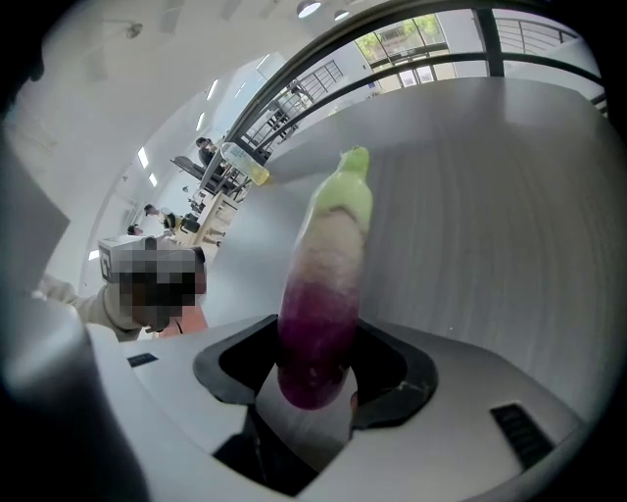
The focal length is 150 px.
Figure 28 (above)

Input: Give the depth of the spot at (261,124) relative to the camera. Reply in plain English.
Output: The camera sees the spot at (261,124) at a depth of 300.6cm.
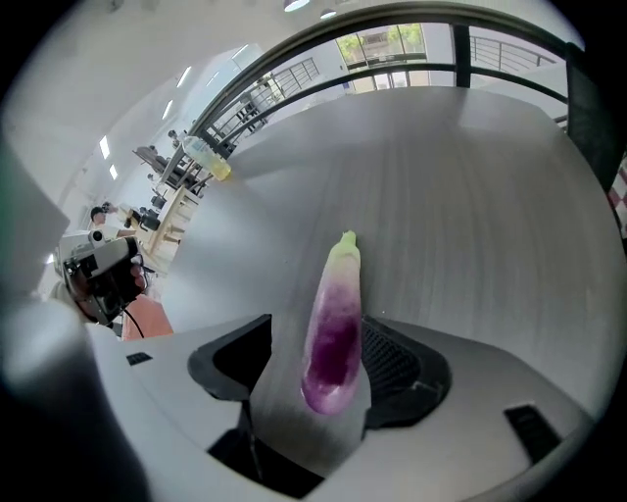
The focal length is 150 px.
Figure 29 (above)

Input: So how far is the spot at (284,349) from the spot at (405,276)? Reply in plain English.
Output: distance from the spot at (284,349) to the spot at (405,276) is roughly 16.2cm
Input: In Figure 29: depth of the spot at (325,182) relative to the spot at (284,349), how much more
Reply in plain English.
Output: The extra depth of the spot at (325,182) over the spot at (284,349) is 7.9cm.
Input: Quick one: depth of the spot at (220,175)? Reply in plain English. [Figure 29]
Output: The distance from the camera to the spot at (220,175) is 44.8cm.
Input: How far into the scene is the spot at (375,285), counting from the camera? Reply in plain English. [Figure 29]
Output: Relative to the camera, the spot at (375,285) sits at a depth of 14.6cm.
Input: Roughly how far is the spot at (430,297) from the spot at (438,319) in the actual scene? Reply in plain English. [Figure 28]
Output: Taking depth into account, the spot at (430,297) and the spot at (438,319) are 2.1cm apart.
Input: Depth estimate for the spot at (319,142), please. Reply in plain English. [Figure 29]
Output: Along the camera's viewing axis, the spot at (319,142) is 29.3cm out.
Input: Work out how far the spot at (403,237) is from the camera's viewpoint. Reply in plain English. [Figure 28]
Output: Along the camera's viewing axis, the spot at (403,237) is 15.2cm out.
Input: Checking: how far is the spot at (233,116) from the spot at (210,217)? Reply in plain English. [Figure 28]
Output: The Euclidean distance from the spot at (233,116) to the spot at (210,217) measures 543.6cm.
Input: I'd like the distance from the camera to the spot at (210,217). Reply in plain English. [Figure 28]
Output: The distance between the lens and the spot at (210,217) is 138.0cm.
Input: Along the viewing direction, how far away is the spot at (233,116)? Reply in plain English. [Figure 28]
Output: The photo places the spot at (233,116) at a depth of 396.9cm.
